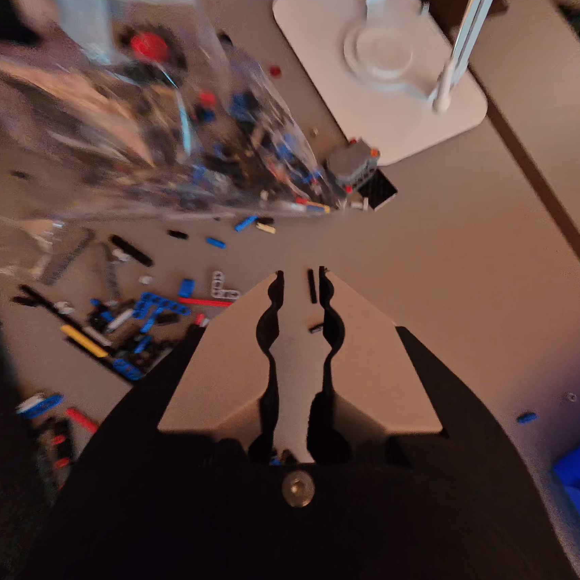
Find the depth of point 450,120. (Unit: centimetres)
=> 29.1 cm
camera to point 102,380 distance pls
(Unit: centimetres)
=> 22.0 cm
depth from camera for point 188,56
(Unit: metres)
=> 0.258 m
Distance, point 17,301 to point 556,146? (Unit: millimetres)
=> 543 mm
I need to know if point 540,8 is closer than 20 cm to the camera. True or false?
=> False
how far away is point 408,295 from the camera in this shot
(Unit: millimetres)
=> 250 mm
